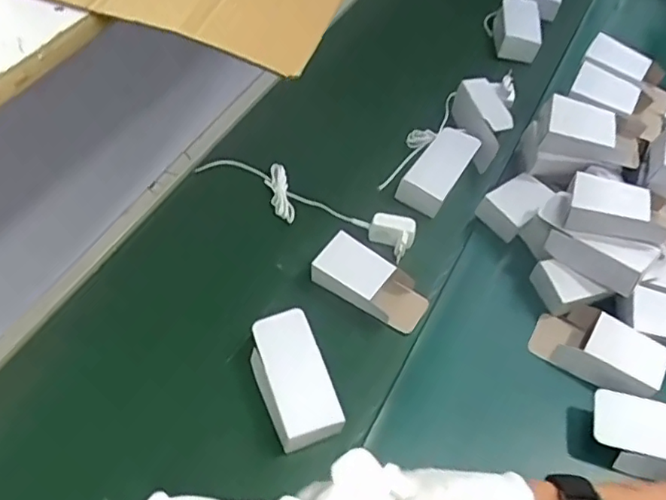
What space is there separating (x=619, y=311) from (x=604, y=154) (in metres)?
0.21

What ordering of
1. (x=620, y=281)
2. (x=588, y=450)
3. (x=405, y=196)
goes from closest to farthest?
(x=588, y=450) → (x=620, y=281) → (x=405, y=196)

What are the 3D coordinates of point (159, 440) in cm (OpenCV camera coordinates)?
(-20.3, 22.4, 70.1)

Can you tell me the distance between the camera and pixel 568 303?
0.73 m

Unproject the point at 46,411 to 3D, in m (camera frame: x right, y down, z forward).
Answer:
(-0.336, 0.189, 0.699)

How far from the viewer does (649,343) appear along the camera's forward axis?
0.72 m

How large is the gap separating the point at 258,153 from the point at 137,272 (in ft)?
3.16

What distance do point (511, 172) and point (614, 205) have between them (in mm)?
183

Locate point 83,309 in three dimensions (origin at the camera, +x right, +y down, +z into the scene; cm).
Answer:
(-29.5, 7.0, 70.3)

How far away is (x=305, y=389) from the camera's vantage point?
648 mm

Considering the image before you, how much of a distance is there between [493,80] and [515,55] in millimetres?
128

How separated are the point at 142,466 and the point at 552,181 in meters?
0.67

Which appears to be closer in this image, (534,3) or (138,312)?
(138,312)

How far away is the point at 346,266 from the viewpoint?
746mm

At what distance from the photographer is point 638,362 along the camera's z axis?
0.75m

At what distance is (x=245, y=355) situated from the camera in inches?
27.76

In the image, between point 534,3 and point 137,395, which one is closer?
point 137,395

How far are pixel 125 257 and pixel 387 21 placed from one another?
2.147 feet

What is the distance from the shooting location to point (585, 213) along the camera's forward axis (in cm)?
71.0

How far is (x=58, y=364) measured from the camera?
2.312 feet

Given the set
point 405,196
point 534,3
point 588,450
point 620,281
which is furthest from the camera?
point 534,3

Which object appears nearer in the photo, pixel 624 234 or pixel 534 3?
pixel 624 234

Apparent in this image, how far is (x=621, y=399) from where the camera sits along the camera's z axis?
2.185ft
